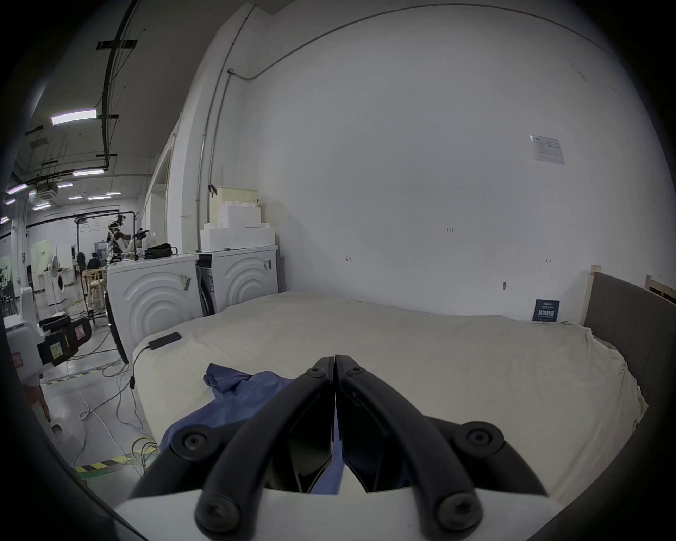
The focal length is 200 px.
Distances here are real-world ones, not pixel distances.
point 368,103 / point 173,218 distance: 220 cm
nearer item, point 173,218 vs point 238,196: point 238,196
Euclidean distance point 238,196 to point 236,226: 33 cm
